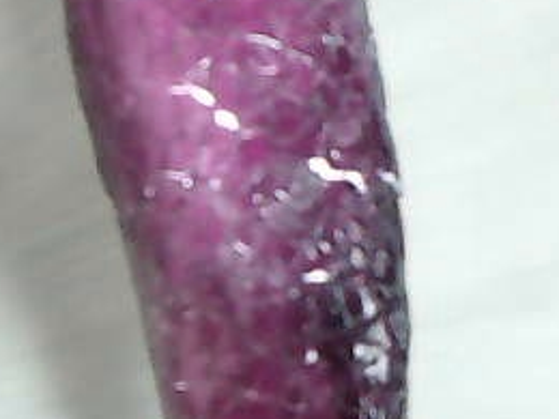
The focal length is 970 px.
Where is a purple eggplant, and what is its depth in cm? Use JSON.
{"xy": [220, 31], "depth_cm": 9.1}
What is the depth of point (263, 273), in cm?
9.5
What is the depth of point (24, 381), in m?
0.201
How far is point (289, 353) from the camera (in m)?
0.097
